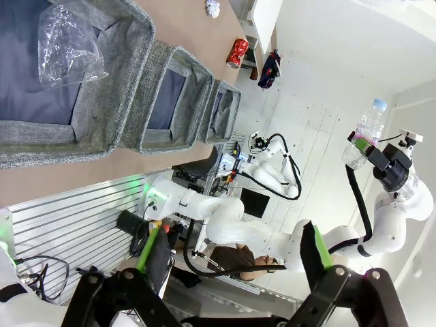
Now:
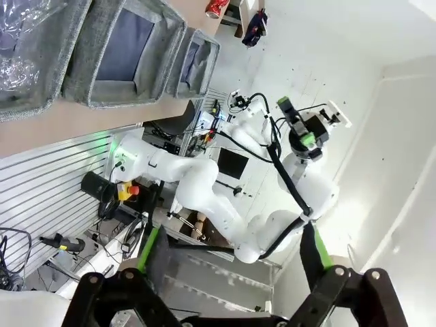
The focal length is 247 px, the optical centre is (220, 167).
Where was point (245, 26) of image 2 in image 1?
[260, 69]
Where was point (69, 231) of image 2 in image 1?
[103, 264]
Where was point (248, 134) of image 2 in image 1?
[268, 173]
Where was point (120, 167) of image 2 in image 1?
[153, 206]
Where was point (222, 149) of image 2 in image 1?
[243, 189]
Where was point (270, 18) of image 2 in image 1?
[282, 58]
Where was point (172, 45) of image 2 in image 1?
[202, 97]
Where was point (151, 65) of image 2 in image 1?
[184, 115]
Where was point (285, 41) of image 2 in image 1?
[299, 80]
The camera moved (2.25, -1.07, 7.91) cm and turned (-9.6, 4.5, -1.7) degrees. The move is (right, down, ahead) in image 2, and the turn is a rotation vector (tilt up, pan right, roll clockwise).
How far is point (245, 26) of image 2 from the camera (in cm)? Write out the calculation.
In image 1: (260, 69)
Lens distortion: too large to triangulate
Estimated depth ≈ 222.2 cm
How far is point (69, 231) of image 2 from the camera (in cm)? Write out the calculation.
In image 1: (103, 264)
Lens distortion: too large to triangulate
Estimated depth ≈ 75.2 cm
